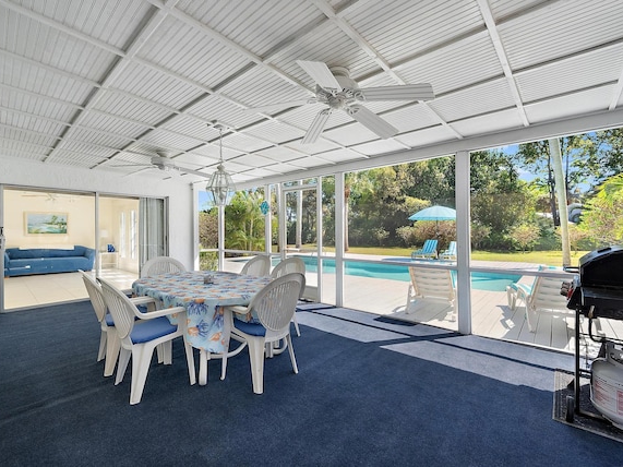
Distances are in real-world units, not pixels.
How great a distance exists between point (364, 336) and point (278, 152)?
117 inches

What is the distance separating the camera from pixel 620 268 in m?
1.95

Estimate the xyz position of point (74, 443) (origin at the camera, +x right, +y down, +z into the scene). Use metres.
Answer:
(-1.51, 1.34, 1.92)

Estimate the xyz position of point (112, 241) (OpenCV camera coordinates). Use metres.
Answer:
(-5.79, 0.24, 8.75)

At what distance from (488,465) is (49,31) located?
379cm

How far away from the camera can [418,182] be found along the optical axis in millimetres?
4735

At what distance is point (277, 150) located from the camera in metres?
4.51

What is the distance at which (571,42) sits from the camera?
1954 mm

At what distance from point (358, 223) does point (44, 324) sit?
5.11 meters

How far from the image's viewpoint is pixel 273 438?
1.98 meters

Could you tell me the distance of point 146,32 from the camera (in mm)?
1890

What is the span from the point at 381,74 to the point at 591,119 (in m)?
2.58

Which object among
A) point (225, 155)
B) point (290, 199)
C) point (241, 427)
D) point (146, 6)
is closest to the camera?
point (146, 6)

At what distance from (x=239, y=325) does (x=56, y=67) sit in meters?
2.53

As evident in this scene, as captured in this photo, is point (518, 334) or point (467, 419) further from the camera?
point (518, 334)

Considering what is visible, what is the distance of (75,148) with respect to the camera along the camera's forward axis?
4.54 m

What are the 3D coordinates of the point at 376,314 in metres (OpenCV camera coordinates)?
(1.08, 1.34, 4.87)

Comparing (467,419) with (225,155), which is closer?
(467,419)

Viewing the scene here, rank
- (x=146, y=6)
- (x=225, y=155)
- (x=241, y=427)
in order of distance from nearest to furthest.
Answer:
(x=146, y=6), (x=241, y=427), (x=225, y=155)

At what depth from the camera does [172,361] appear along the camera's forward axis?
10.3 feet

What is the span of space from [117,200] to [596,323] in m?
9.71

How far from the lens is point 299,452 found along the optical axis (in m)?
1.85

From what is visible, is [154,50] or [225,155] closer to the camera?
[154,50]
